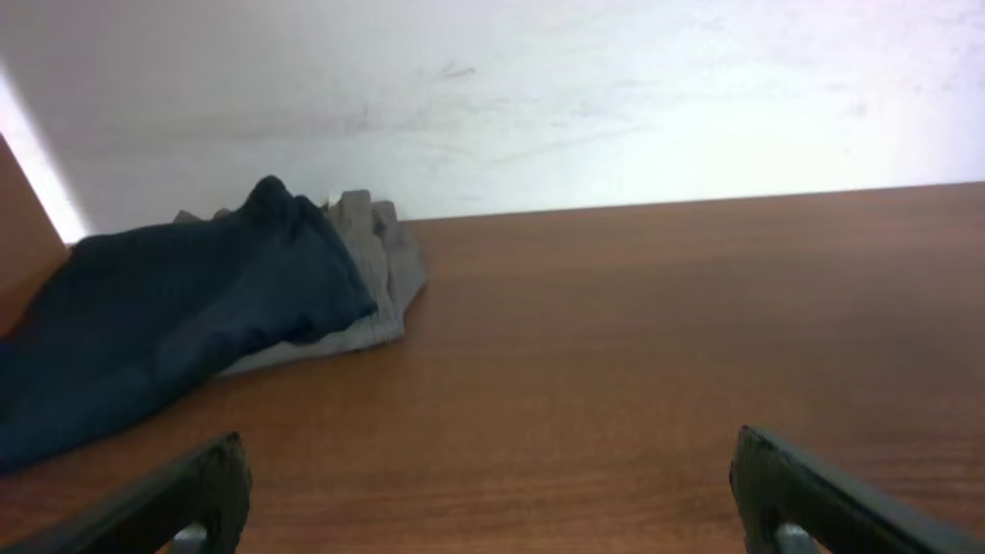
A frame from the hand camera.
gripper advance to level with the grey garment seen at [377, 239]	41.0cm.
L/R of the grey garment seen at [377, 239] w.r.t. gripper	Left.
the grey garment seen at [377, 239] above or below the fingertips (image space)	Above.
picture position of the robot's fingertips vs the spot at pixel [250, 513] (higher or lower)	Higher.
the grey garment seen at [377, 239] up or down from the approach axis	Down.
